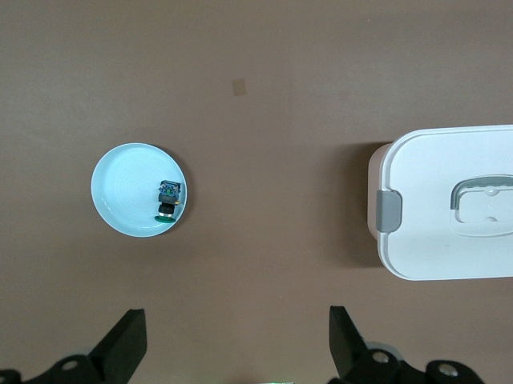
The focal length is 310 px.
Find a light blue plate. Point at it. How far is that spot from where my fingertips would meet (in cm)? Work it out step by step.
Where the fingertips would meet: at (239, 312), depth ≈ 16.4 cm
Light blue plate: at (127, 178), depth ≈ 61.1 cm
Forward = object depth - fingertip depth = 61.1 - 16.4 = 44.7 cm
Right of the fingertips ≈ -25.0 cm
Down from the fingertips ≈ -9.7 cm
Straight-line distance = √(forward² + right² + down²) = √(44.7² + (-25.0)² + (-9.7)²) = 52.1 cm
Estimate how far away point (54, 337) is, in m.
0.678
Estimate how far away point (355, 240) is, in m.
0.639
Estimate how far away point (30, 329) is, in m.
0.675
